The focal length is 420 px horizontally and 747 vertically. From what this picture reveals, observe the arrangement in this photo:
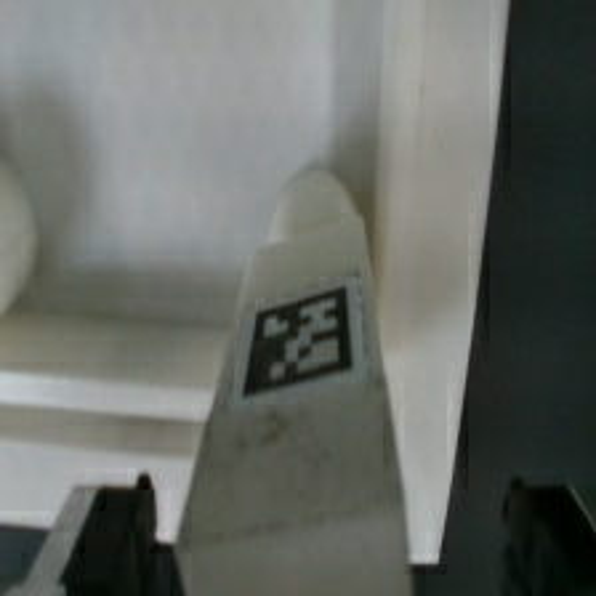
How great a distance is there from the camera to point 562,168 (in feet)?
0.461

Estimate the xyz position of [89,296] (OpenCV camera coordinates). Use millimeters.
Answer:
(-77, 1, 152)

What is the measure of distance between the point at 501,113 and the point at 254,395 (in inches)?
4.12

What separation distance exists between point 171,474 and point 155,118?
65 mm

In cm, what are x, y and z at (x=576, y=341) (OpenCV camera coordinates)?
(10.0, 1.0, 15.4)

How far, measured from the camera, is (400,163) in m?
0.115

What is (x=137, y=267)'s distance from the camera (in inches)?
5.87

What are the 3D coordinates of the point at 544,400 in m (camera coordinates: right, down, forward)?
(0.091, 0.023, 0.160)

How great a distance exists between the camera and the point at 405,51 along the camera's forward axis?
10.8 centimetres

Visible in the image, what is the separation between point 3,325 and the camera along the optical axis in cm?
14.9

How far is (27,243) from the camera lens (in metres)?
0.146

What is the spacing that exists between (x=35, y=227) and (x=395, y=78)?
0.124 metres

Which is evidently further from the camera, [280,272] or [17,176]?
[17,176]

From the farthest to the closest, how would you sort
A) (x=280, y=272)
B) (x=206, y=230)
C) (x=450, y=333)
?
(x=206, y=230), (x=450, y=333), (x=280, y=272)

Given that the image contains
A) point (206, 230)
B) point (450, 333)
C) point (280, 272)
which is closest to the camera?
point (280, 272)

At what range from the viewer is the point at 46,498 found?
0.138m

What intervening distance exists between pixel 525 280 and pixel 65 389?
157 mm

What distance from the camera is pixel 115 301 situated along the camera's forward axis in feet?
0.499

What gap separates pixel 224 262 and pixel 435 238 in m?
0.071

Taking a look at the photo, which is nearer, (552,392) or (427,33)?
(427,33)

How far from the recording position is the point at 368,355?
0.077m
